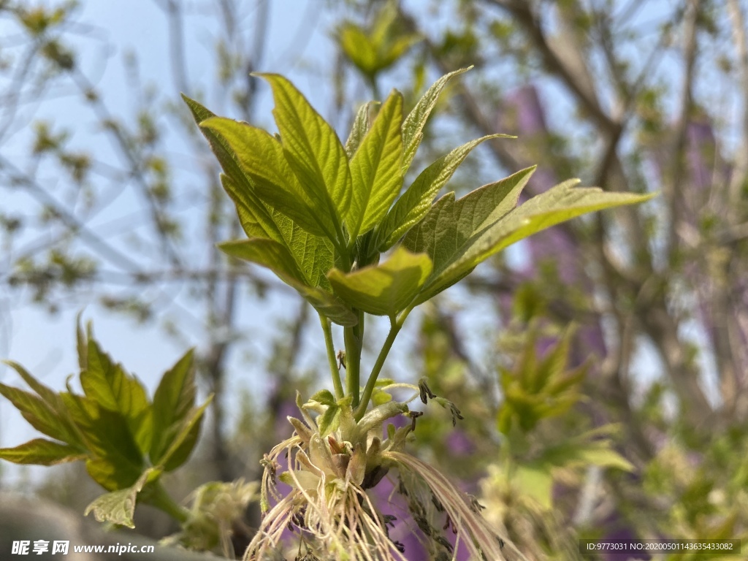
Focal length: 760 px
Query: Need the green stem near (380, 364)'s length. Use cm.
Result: 2.4cm.
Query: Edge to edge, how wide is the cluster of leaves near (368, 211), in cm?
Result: The cluster of leaves near (368, 211): about 8.2cm.
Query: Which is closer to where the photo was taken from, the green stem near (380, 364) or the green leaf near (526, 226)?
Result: The green leaf.
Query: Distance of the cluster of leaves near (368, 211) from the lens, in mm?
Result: It's 154mm away.
